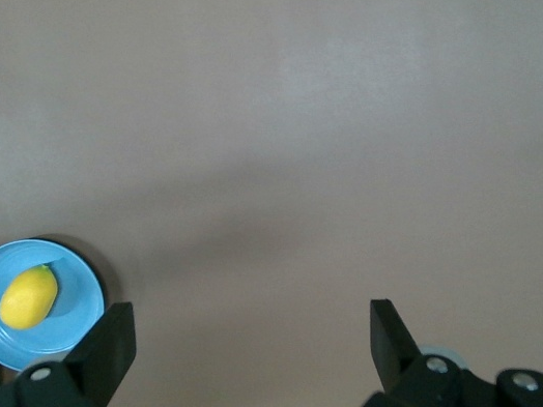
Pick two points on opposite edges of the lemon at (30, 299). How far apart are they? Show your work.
True size ≈ 6.4 cm
Edges: (12, 281), (46, 315)
Size in the image = √((46 − 12)² + (315 − 281)²) = 48 px
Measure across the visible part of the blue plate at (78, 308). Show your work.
True size ≈ 17.4 cm
Edges: (9, 244), (53, 352)
Size in the image = √((53 − 9)² + (352 − 244)²) = 117 px
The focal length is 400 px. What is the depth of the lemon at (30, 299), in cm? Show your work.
Distance = focal length × true size ÷ size in the image = 400 × 6.4 ÷ 48 = 53.3 cm
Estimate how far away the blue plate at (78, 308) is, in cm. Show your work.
Distance = focal length × true size ÷ size in the image = 400 × 17.4 ÷ 117 = 59.5 cm
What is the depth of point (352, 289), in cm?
58.5
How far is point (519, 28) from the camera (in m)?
0.546
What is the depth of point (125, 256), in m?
0.584
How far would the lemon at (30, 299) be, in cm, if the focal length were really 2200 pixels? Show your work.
Distance = focal length × true size ÷ size in the image = 2200 × 6.4 ÷ 48 = 293.3 cm
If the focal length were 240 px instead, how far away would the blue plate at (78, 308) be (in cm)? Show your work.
Distance = focal length × true size ÷ size in the image = 240 × 17.4 ÷ 117 = 35.7 cm
